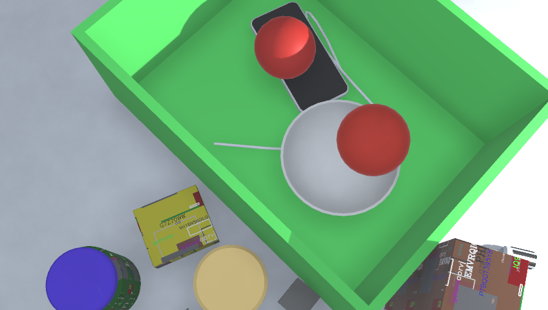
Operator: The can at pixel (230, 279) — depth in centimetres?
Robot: Somewhere near 60.4 centimetres.
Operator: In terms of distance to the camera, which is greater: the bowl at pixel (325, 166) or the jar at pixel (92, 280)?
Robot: The more distant is the bowl.
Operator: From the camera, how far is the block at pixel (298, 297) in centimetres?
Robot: The depth is 59.8 centimetres.
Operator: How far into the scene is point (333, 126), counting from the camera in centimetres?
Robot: The depth is 67.3 centimetres.
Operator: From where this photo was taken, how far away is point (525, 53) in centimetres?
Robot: 73.0 centimetres, roughly.
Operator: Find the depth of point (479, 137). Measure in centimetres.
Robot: Roughly 69.0 centimetres from the viewpoint.
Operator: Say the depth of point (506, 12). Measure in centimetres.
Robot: Roughly 74.7 centimetres from the viewpoint.
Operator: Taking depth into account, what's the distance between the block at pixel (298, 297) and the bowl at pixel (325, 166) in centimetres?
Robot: Somewhere around 16.6 centimetres.
